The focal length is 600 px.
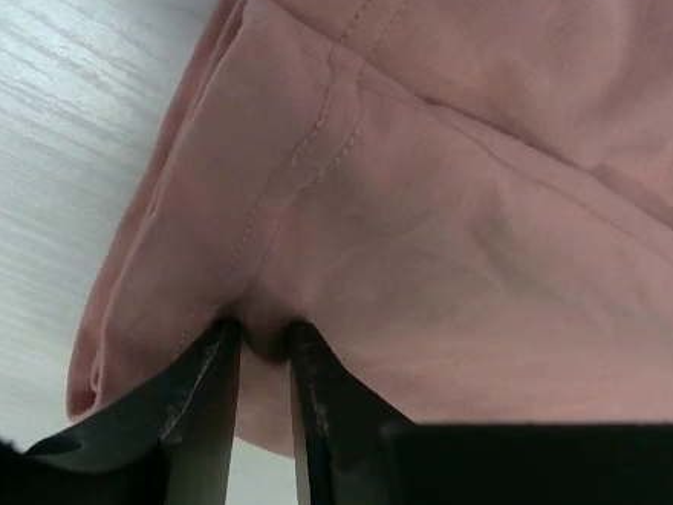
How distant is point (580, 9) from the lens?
11.5cm

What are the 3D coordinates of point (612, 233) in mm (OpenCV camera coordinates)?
(62, -4, 140)

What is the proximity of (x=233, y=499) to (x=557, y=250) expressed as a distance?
121mm

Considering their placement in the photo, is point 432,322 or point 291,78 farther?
point 432,322

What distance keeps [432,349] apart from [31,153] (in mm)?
105

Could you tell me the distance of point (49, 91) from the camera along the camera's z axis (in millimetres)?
113

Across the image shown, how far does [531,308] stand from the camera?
0.149m

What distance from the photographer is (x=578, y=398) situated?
17.4 cm

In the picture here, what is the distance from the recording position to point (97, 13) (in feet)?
0.354

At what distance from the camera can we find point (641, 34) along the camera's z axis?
12.1 centimetres

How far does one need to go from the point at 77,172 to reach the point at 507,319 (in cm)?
10.6

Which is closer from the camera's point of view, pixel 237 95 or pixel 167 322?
pixel 237 95

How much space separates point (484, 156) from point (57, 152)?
8.8 cm

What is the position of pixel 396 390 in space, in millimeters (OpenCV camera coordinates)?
(16, 37, 163)

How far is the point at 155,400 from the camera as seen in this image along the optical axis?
90 millimetres

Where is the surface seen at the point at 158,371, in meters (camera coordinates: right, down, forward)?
(-0.043, 0.028, 0.139)

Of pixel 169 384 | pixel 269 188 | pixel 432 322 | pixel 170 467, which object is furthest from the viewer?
pixel 432 322

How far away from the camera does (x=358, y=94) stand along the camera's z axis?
4.64 inches

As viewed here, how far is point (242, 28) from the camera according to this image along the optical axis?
107mm

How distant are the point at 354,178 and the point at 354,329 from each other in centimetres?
4.2

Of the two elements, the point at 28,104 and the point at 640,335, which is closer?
the point at 28,104

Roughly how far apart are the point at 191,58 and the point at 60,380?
91 mm

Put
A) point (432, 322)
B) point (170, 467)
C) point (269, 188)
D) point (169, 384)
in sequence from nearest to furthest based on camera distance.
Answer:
point (170, 467)
point (169, 384)
point (269, 188)
point (432, 322)
